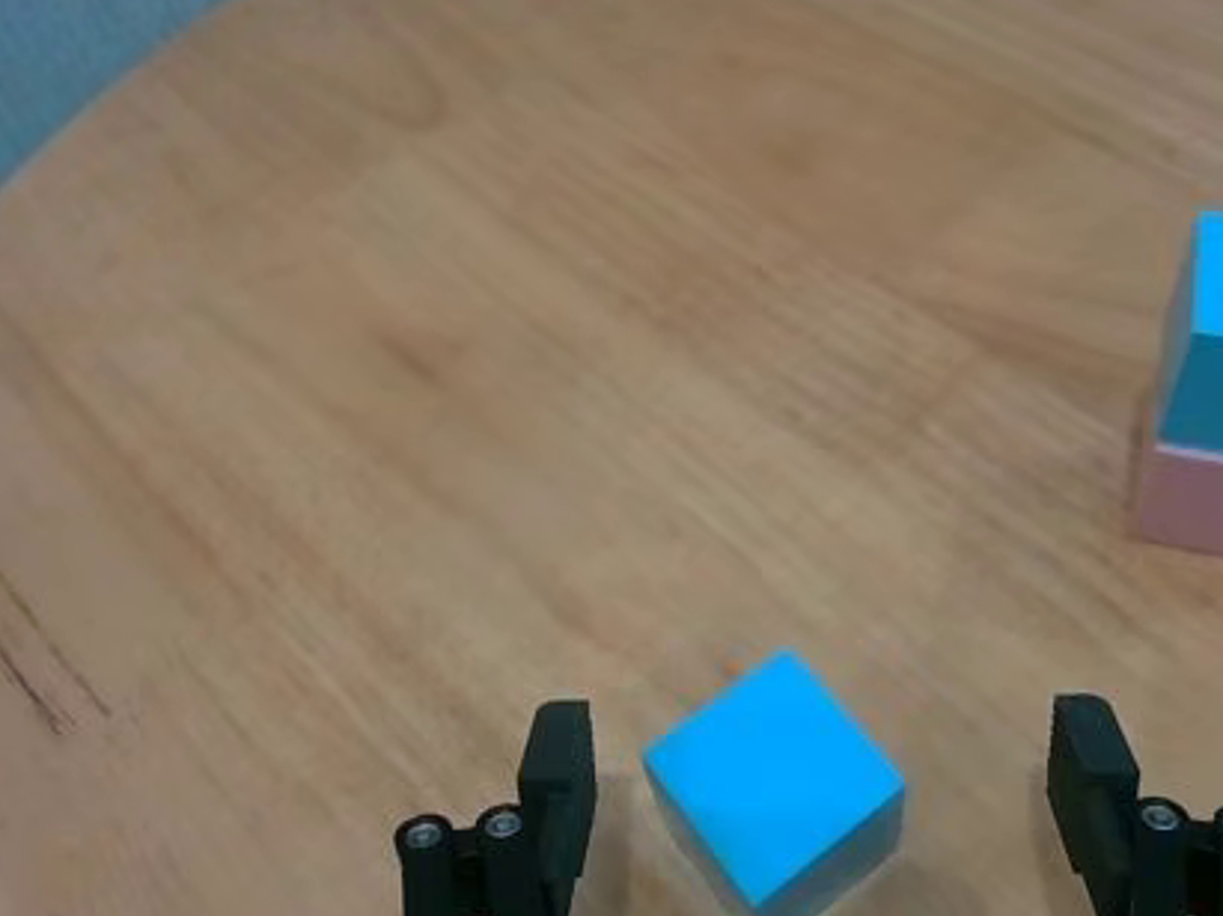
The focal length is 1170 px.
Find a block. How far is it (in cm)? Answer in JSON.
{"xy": [778, 795], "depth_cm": 17.6}
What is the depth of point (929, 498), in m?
0.243
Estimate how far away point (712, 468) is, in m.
0.252
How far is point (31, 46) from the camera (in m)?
0.381
